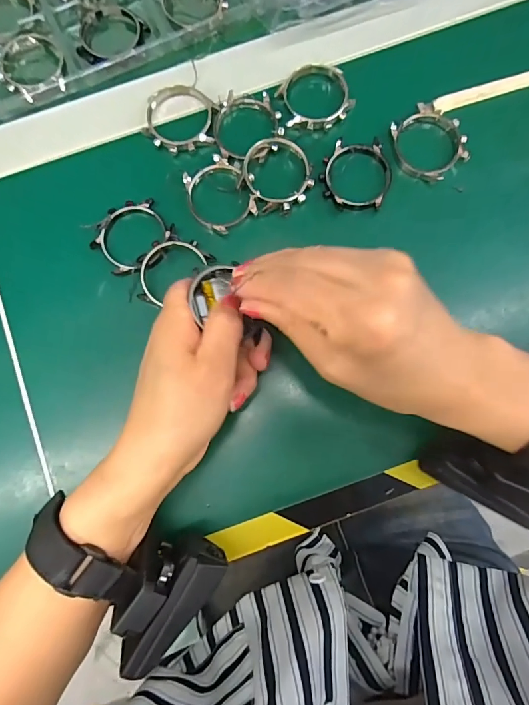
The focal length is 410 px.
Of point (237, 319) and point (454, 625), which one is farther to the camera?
point (454, 625)

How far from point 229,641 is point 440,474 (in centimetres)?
18.3

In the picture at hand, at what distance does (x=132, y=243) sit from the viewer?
0.919ft

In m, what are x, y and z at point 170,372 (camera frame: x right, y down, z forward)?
(-0.046, 0.010, 0.201)

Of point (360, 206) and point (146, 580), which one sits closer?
point (146, 580)

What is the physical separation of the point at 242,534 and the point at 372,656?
133mm

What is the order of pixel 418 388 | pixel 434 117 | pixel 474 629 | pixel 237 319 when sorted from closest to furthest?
pixel 418 388 → pixel 237 319 → pixel 474 629 → pixel 434 117

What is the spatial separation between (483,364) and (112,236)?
24.6 cm

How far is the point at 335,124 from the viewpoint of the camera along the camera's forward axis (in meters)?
0.298

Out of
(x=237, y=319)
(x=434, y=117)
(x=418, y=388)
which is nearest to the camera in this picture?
(x=418, y=388)

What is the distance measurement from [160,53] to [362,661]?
467mm

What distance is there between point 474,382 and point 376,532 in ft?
0.906

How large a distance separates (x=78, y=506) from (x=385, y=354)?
0.542ft

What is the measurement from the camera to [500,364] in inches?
7.82

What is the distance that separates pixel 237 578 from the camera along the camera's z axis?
448mm

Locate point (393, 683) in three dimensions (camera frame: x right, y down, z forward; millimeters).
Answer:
(86, 219, 271)

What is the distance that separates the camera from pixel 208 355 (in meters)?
0.206

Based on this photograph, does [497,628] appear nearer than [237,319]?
No

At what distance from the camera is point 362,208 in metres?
0.284

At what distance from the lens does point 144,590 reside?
20.1 centimetres

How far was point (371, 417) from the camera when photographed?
0.261 meters

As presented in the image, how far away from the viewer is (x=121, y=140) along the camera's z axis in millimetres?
298

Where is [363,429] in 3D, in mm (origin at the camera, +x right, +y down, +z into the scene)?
(64, 49, 263)
